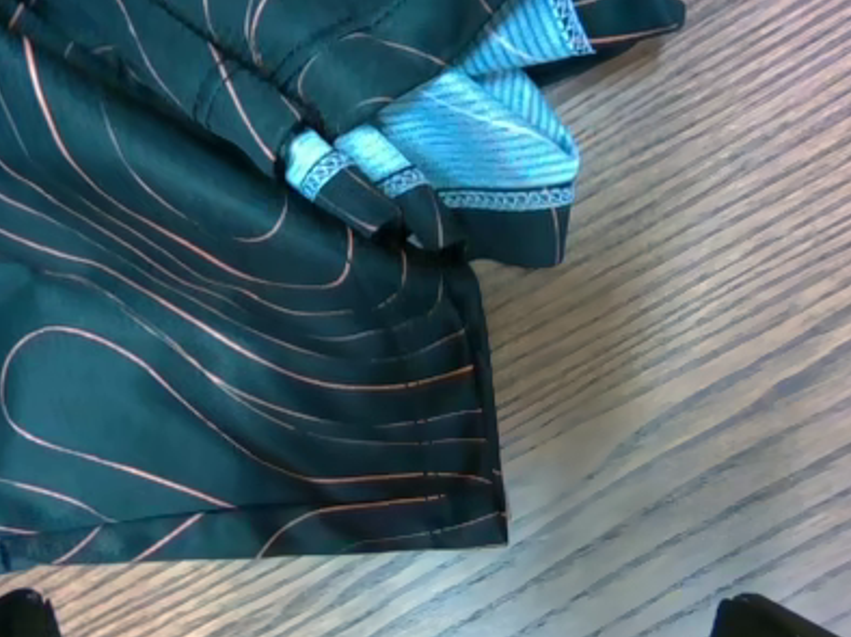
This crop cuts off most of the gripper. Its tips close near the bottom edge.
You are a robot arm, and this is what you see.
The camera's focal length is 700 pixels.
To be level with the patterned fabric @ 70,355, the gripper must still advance 11.1cm.
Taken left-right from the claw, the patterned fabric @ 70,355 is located 9.0cm to the left.
